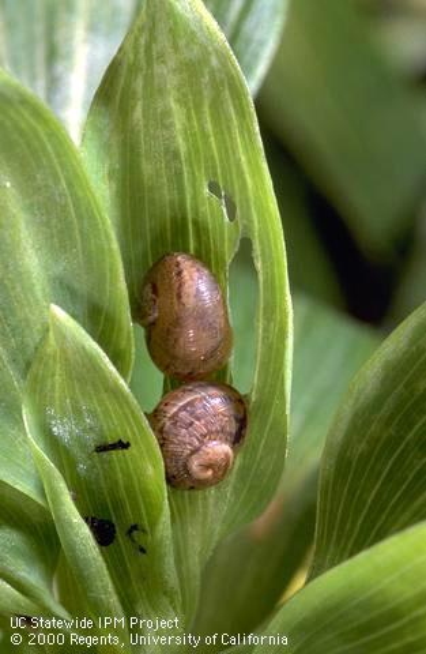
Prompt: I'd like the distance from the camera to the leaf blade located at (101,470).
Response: about 0.289 metres

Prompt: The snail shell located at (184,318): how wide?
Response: about 0.018 metres

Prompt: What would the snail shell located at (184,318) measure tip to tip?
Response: about 0.026 metres

